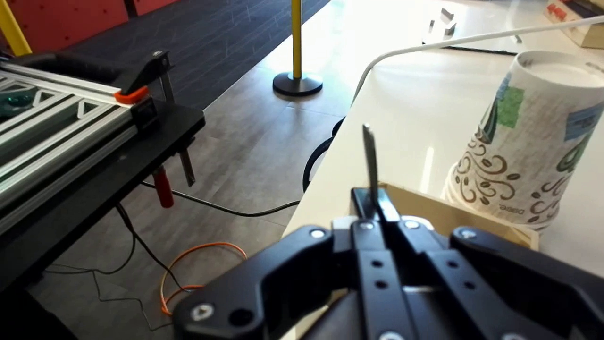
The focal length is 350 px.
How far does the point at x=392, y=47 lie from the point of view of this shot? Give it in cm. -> It's roughly 68 centimetres from the lens.
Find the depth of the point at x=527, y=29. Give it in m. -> Somewhere near 0.56 metres.
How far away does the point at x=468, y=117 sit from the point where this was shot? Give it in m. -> That's 0.48 metres.
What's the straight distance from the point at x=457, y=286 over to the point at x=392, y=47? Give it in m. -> It comes to 0.66 metres.
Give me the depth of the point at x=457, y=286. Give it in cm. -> 9 centimetres or so.
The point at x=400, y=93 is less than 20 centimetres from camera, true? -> No
